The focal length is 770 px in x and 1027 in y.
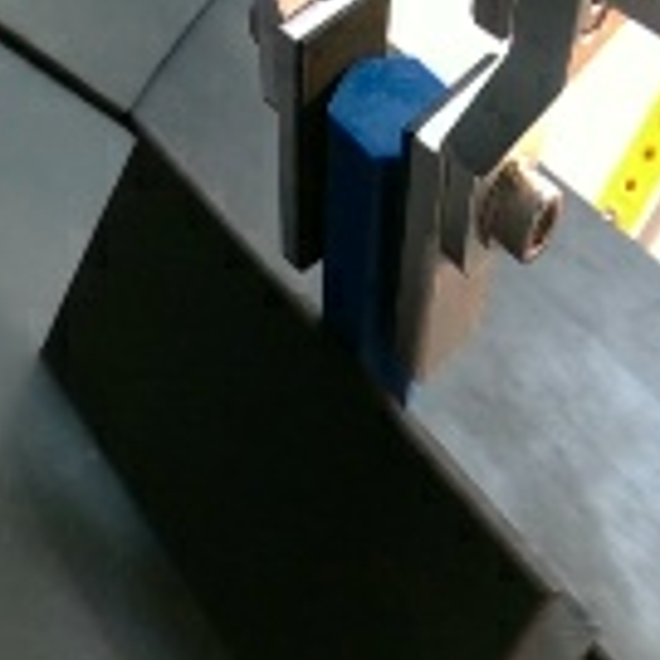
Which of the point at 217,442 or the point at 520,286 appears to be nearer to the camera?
the point at 217,442

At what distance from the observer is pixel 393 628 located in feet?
0.426

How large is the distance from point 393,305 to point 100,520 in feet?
0.214

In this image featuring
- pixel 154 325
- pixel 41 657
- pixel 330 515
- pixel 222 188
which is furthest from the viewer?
pixel 222 188

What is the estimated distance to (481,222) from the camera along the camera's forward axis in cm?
11.6

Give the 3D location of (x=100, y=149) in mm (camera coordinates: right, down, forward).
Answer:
(-123, -72, 419)

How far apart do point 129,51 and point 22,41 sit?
8.7 cm

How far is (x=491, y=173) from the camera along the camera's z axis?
111 millimetres

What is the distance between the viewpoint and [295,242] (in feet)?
0.479

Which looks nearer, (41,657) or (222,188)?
(41,657)

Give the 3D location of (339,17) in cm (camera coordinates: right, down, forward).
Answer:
(0.2, -3.9, 13.4)

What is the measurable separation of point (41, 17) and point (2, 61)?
6.0cm

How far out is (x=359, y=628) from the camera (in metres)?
0.133

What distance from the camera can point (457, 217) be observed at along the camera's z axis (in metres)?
0.115

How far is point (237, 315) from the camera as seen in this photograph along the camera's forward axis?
15.7 centimetres

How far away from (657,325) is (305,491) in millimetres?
353

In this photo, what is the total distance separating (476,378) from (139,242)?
26.6 centimetres

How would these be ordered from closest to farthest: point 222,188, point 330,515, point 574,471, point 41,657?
point 41,657 < point 330,515 < point 574,471 < point 222,188

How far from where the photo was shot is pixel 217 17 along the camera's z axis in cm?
59.3

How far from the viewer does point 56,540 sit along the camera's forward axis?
0.134m

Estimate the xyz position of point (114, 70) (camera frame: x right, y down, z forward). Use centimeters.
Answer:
(-13.9, -12.5, 50.8)

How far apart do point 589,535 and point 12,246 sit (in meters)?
0.269

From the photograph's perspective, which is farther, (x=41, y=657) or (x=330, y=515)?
(x=330, y=515)
